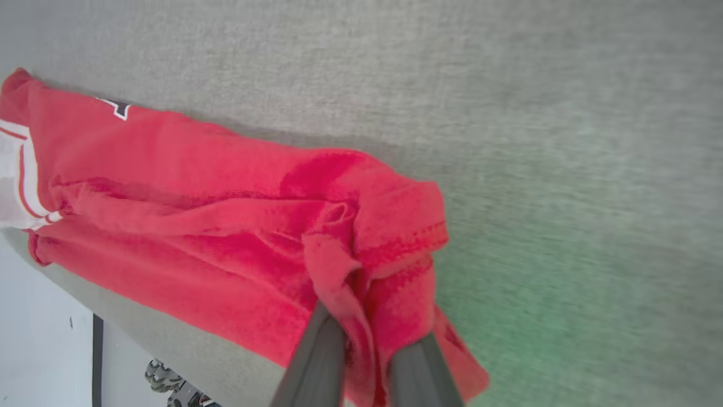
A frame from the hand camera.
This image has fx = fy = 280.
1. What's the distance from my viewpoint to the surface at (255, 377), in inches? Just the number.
6.5
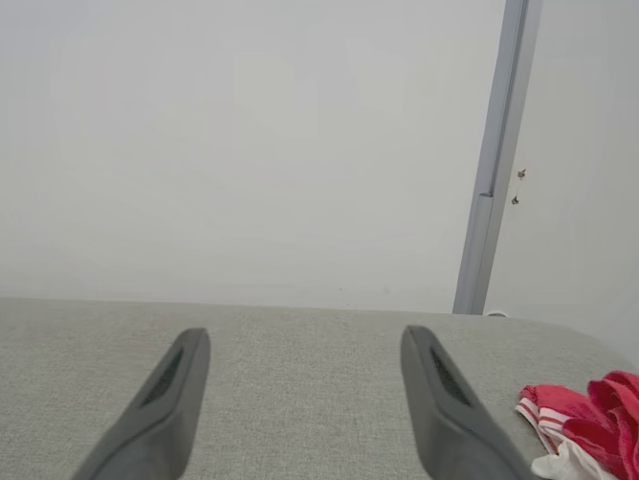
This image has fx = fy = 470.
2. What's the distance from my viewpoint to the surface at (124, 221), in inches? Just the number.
25.6
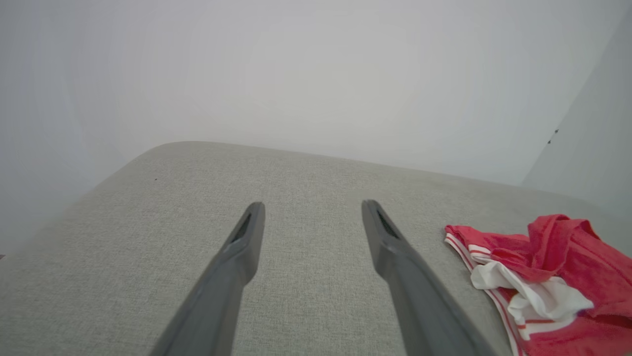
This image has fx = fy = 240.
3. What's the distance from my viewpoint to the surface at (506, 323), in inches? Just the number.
8.5
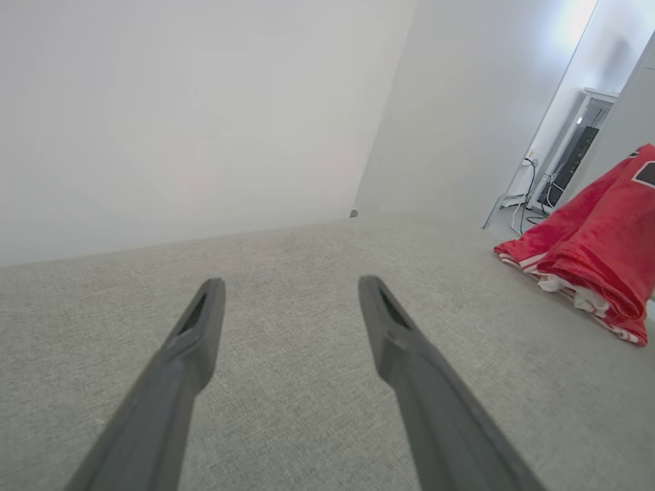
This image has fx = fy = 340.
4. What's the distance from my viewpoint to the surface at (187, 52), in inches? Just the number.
15.5
